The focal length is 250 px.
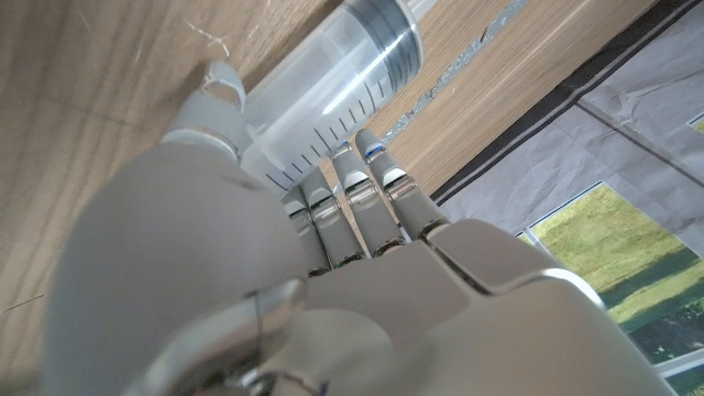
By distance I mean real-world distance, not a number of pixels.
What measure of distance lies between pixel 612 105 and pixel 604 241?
0.19 meters

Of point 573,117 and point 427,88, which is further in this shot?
point 573,117

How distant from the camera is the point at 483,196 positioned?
1.416 feet

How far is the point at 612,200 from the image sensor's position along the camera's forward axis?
34.1 centimetres

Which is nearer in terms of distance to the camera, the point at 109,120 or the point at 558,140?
the point at 109,120

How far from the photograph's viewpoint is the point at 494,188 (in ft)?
1.39

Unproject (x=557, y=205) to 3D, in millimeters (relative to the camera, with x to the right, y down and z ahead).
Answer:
(320, 2, 374)

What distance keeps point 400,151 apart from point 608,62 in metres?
0.37

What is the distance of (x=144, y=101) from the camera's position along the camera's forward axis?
12.0 cm

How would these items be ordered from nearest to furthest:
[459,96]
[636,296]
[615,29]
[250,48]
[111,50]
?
[111,50], [250,48], [459,96], [636,296], [615,29]

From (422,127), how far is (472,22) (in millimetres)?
96

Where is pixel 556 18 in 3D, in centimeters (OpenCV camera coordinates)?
(21.7, -17.6, 25.5)

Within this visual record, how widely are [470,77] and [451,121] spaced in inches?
2.15

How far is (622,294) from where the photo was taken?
0.32 m

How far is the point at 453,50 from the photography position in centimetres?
20.9

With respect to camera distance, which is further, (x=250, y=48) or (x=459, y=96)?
(x=459, y=96)

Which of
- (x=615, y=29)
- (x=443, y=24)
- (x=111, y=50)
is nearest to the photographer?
(x=111, y=50)

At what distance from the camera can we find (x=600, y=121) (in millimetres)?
369

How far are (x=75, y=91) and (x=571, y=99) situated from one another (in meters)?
0.56

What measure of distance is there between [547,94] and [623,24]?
0.367 ft

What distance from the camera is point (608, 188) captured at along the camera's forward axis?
13.64 inches

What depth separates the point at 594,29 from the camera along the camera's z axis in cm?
32.2

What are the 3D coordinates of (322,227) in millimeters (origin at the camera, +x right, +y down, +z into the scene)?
(-12, 11, 121)
